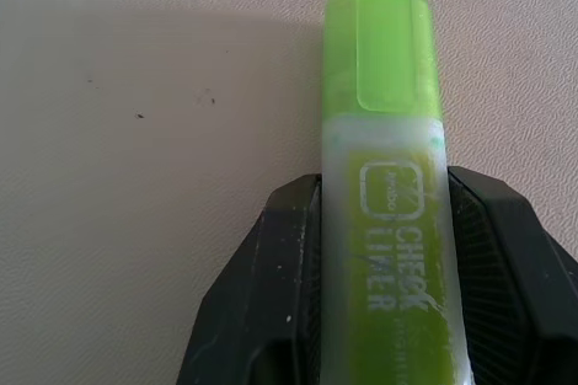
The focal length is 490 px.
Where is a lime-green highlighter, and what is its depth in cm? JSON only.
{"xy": [396, 375], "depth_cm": 7.1}
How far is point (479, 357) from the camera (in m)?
0.07
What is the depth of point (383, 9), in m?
0.10
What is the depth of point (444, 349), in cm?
7.3
